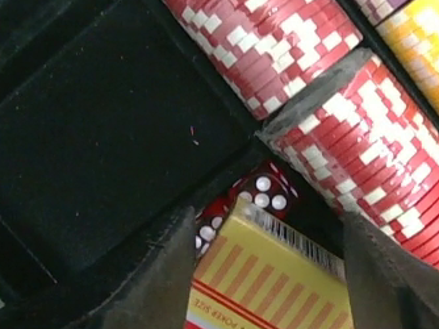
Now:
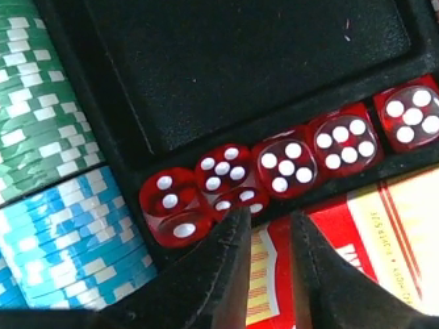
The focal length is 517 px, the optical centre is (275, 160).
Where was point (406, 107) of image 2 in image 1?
[253, 194]
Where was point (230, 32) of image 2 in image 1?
[95, 164]
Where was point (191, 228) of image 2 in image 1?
out of view
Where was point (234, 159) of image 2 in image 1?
hidden
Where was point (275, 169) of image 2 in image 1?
hidden
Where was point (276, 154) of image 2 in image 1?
hidden
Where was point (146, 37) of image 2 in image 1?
[23, 188]
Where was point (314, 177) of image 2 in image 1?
hidden
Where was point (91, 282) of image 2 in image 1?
out of view
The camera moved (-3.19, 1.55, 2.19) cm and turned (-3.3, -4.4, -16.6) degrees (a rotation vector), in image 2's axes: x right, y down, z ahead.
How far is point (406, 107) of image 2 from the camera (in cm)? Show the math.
In image 1: (253, 194)
Lens distortion: small
Corrected for the turn = (253, 194) rotated by (3.3, 4.4, 16.6) degrees = (288, 163)
Shift in x = 288 − 406 = -118 px
Pixels from centre = 288 − 275 = 13 px
Depth = (focal length × move right − pixels from centre × move ahead) ÷ shift = (517 × (-3.19) − 13 × 2.19) ÷ (-118) = (-1649.23 − 28.47) ÷ (-118) = -1677.7 ÷ (-118) = 14.2 cm
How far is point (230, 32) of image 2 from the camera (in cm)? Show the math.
In image 1: (95, 164)
Lens distortion: small
Corrected for the turn = (95, 164) rotated by (3.3, 4.4, 16.6) degrees = (148, 90)
Shift in x = 148 − 230 = -82 px
Pixels from centre = 148 − 275 = -127 px
Depth = (focal length × move right − pixels from centre × move ahead) ÷ shift = (517 × (-3.19) − (-127) × 2.19) ÷ (-82) = (-1649.23 − (-278.13)) ÷ (-82) = -1371.1 ÷ (-82) = 16.7 cm
